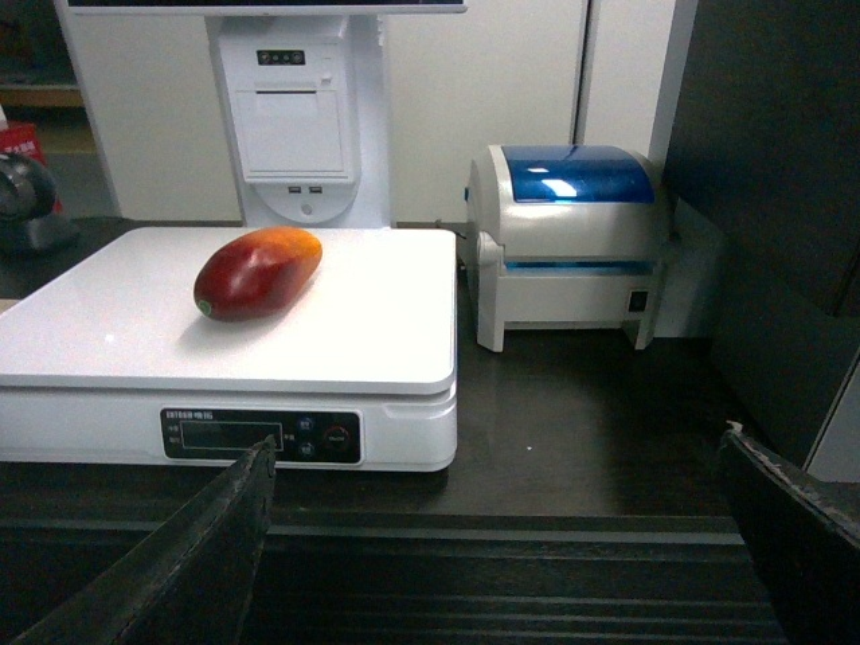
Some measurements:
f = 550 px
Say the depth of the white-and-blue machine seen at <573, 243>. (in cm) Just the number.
48.1
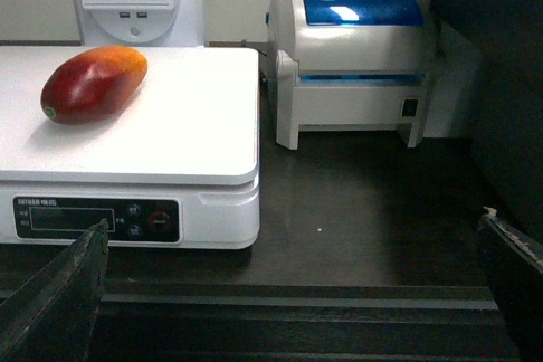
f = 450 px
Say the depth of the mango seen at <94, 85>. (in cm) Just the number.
37.8
